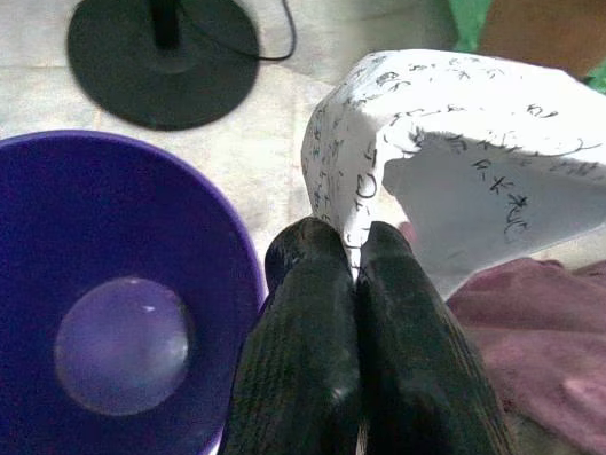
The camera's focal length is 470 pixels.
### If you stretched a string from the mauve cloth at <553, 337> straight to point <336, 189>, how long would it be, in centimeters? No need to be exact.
32 centimeters

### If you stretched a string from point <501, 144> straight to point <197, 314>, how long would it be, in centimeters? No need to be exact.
53 centimeters

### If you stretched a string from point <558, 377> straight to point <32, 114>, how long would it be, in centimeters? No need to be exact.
69 centimeters

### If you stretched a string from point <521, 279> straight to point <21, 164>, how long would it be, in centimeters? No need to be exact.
47 centimeters

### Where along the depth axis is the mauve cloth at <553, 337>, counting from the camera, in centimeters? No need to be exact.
33 centimeters

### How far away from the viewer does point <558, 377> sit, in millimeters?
292 millimeters

